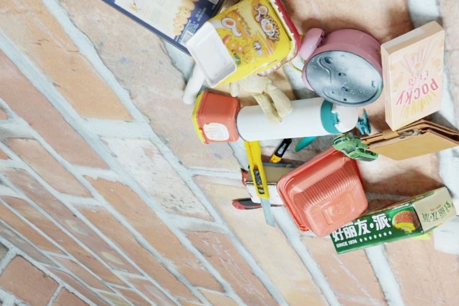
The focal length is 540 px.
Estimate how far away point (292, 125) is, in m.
0.90
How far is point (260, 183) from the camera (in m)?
1.07
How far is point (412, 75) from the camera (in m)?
0.74
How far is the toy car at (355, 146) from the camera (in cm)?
95.2
